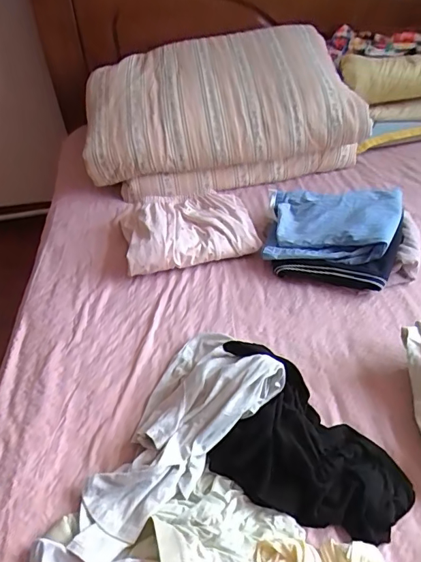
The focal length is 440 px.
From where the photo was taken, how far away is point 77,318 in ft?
2.713

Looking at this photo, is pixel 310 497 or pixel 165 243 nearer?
pixel 310 497

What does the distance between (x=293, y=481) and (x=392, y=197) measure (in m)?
0.587

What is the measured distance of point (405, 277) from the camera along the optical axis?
820mm

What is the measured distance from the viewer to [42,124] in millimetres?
1556

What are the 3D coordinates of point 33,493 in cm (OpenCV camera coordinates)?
(-23.2, 27.8, 58.0)

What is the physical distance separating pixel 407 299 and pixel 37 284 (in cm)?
72.1

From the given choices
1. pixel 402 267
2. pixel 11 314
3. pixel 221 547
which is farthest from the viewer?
pixel 11 314

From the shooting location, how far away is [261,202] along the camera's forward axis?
1.100 meters

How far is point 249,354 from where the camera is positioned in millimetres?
640

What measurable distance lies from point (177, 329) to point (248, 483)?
303mm

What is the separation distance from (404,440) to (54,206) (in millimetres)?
960

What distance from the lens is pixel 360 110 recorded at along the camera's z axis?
1138 millimetres

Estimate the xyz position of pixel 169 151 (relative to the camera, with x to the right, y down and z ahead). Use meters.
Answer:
(-0.099, -0.315, 1.080)

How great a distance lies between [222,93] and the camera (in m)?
1.203

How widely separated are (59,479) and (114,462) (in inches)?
2.98

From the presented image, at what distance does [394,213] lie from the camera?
854 millimetres

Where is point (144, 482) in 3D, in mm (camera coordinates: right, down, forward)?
(-84, 256, 563)

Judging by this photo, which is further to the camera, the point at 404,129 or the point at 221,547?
the point at 404,129

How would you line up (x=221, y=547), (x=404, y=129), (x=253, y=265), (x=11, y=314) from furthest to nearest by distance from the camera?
1. (x=11, y=314)
2. (x=404, y=129)
3. (x=253, y=265)
4. (x=221, y=547)

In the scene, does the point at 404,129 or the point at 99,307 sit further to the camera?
the point at 404,129

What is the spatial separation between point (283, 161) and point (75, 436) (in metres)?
0.828

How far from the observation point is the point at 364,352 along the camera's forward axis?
72.1 centimetres
